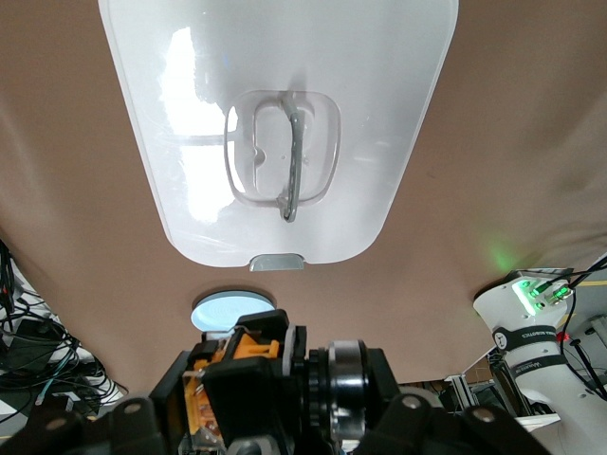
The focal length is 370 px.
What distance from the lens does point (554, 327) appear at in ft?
2.57

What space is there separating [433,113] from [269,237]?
0.907 ft

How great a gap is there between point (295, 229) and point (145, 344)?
692 millimetres

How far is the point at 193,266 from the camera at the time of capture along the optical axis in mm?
678

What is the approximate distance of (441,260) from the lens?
29.61 inches

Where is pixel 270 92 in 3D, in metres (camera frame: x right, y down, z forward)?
(-0.026, -0.102, 0.274)

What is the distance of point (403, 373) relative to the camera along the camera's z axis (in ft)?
4.20

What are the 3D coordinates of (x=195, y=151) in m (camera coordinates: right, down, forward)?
(-0.092, -0.065, 0.306)

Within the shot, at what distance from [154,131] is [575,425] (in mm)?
816

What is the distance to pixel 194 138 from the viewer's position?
296 mm

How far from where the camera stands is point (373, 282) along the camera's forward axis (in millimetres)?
789

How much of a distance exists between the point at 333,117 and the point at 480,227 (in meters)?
0.50

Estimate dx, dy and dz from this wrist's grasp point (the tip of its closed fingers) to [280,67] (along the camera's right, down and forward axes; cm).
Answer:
(-0.7, -17.4, 9.6)

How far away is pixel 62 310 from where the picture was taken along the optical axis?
2.430 feet

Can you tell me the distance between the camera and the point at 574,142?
0.55 meters

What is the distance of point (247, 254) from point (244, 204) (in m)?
0.08

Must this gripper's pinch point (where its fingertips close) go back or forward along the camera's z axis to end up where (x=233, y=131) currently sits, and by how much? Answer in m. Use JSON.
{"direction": "forward", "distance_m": 0.132}

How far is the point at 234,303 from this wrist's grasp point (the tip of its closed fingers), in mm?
631

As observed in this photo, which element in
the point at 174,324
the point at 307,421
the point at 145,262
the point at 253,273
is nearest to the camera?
the point at 307,421

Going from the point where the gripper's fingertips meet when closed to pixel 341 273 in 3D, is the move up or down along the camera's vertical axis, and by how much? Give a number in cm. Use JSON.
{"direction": "down", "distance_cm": 3.1}

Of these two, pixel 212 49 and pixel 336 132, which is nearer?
pixel 212 49

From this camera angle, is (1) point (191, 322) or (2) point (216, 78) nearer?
(2) point (216, 78)

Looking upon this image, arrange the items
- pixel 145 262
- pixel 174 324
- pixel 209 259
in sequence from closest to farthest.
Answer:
1. pixel 209 259
2. pixel 145 262
3. pixel 174 324

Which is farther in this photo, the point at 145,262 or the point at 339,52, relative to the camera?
the point at 145,262

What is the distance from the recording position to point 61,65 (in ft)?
1.26

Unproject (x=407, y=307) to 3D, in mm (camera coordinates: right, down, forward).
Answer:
(249, 192, 897)

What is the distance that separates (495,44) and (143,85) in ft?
1.29
